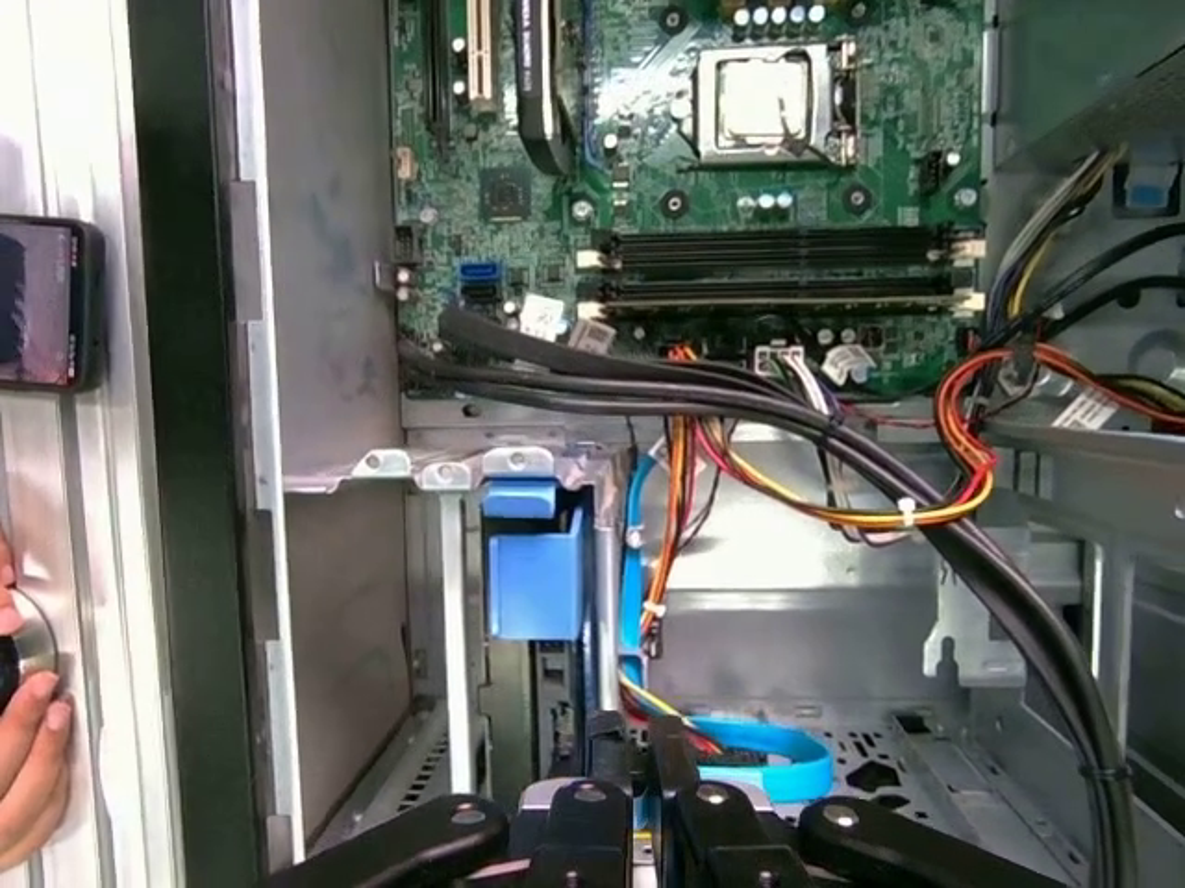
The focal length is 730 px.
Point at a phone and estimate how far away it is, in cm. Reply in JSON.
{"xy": [50, 258], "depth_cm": 33.3}
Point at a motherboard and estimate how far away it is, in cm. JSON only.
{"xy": [730, 180], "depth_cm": 30.4}
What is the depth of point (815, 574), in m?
0.332
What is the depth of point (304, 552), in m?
0.239
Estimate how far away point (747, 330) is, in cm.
29.9
